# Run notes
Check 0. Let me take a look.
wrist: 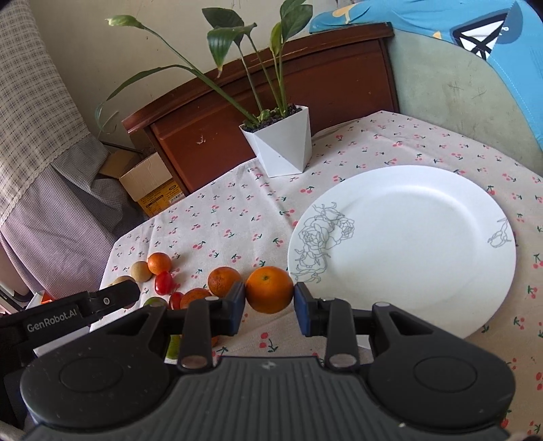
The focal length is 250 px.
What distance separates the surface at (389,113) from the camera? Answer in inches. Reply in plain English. Its depth is about 15.7 in.
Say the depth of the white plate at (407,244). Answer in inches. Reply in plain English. 7.6 in.
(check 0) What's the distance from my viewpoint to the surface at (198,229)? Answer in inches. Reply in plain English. Maybe 13.4 in.
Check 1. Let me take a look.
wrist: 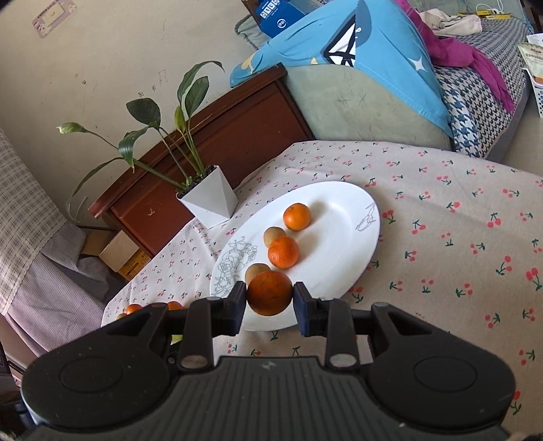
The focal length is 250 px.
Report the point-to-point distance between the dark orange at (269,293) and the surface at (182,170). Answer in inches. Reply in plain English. About 14.5 in.
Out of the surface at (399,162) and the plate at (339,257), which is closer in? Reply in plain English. The plate at (339,257), by the look of it.
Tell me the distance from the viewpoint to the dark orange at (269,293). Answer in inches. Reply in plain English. About 5.2 in from the camera.
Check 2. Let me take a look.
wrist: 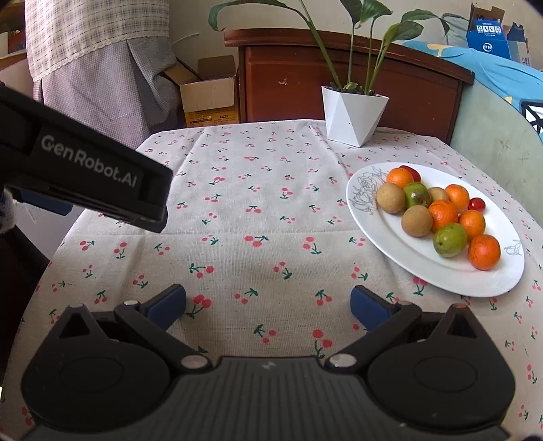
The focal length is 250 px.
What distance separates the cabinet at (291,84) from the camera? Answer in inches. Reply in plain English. Its depth is about 15.2 in.
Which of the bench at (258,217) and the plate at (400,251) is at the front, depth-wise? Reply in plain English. Pretty sure it's the plate.
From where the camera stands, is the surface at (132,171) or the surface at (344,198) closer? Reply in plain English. The closer one is the surface at (132,171).
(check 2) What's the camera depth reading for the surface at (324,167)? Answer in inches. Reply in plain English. 11.6 in from the camera.
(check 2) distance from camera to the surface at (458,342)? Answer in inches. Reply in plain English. It's about 2.1 in away.
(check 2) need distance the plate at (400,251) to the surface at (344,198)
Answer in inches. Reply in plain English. About 3.7 in.
